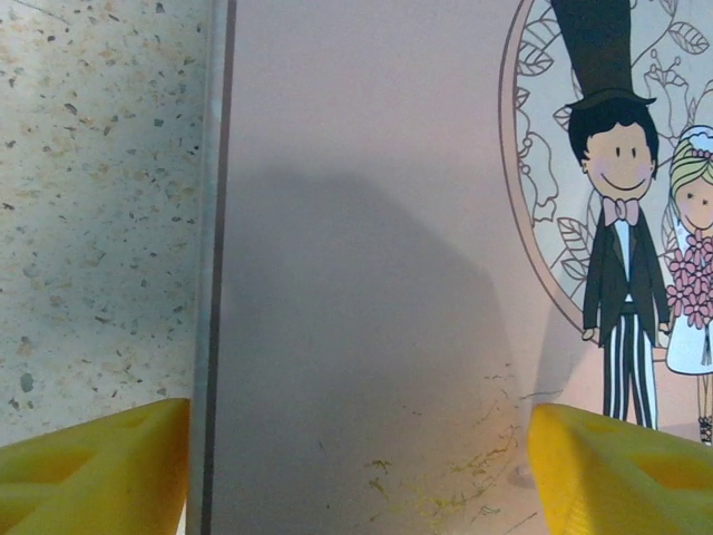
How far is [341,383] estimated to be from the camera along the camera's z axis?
84 millimetres

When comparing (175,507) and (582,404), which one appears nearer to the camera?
(175,507)

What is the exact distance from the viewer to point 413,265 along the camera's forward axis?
0.091 m

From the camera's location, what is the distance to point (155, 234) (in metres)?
0.146

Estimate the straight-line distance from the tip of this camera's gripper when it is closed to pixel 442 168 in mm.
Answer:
58

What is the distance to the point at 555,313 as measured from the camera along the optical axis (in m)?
0.105

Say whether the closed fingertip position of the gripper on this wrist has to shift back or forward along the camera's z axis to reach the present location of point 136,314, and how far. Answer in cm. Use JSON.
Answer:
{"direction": "forward", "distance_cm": 4.9}

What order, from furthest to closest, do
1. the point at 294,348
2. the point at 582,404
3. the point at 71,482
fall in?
the point at 582,404, the point at 294,348, the point at 71,482

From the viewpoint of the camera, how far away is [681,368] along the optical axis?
0.404 feet

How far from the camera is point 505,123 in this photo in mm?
101

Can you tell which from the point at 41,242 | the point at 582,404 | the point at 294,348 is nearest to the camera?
the point at 294,348

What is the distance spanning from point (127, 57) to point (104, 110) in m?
0.020

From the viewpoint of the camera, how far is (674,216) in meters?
0.124

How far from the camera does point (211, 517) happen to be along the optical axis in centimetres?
7.5

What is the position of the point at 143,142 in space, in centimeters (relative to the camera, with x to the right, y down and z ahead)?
(-7.2, -4.2, 14.5)

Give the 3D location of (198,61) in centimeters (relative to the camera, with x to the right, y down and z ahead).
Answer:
(-5.6, -7.3, 15.3)

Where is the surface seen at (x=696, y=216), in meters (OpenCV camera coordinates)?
(0.101, -0.015, 0.128)

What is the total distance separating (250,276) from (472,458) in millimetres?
61

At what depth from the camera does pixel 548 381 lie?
10.3 cm

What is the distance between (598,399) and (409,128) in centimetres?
8.2

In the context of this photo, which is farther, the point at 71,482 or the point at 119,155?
the point at 119,155

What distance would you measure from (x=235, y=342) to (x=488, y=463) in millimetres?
61

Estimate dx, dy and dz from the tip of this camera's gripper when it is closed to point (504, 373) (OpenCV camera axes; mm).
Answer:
(32, -10, 5)

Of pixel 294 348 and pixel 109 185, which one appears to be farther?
pixel 109 185

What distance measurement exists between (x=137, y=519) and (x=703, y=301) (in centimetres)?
15.5

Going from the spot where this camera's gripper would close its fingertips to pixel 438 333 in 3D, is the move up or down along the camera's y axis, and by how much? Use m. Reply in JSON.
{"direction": "up", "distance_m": 0.020}

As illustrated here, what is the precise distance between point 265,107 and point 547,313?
7.8cm
